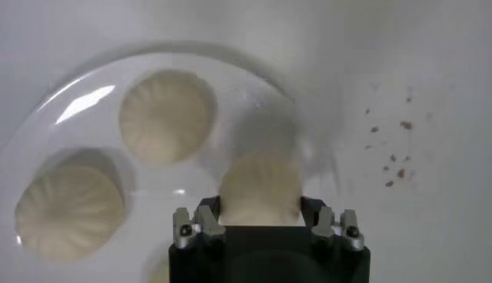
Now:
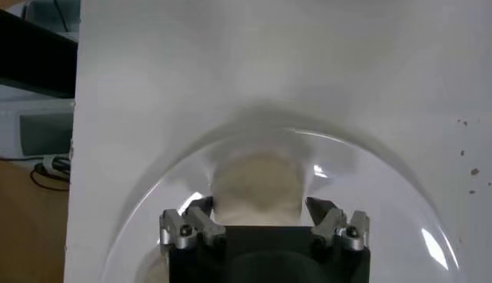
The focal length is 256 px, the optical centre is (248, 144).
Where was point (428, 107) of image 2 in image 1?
[347, 65]
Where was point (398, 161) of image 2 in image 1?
[310, 110]
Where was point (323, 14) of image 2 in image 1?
out of view
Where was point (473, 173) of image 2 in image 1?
[373, 131]
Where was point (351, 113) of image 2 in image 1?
[276, 58]
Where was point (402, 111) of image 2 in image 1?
[323, 65]
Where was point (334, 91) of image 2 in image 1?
[263, 34]
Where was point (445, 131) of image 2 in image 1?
[357, 90]
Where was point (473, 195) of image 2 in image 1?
[369, 150]
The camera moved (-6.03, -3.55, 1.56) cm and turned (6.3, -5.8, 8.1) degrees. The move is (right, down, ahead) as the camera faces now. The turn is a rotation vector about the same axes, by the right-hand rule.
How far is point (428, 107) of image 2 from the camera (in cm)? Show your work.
Same point in image 1: (347, 65)
Lens distortion: small
Corrected for the turn = (347, 65) rotated by (-6.3, 5.8, -8.1) degrees = (364, 77)
Parallax in x = 364 - 428 = -64 px
Pixels from centre = 364 - 248 = 116 px
Depth = (focal length · move right - pixels from centre · move ahead) / parallax = (256 · (-6.03) - 116 · 1.56) / (-64) = (-1543.68 - 180.96) / (-64) = -1724.64 / (-64) = 26.9 cm
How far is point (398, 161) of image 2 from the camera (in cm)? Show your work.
Same point in image 1: (310, 110)
Lens distortion: small
Corrected for the turn = (310, 110) rotated by (-6.3, 5.8, -8.1) degrees = (334, 127)
Parallax in x = 334 - 398 = -64 px
Pixels from centre = 334 - 248 = 86 px
Depth = (focal length · move right - pixels from centre · move ahead) / parallax = (256 · (-6.03) - 86 · 1.56) / (-64) = (-1543.68 - 134.16) / (-64) = -1677.84 / (-64) = 26.2 cm
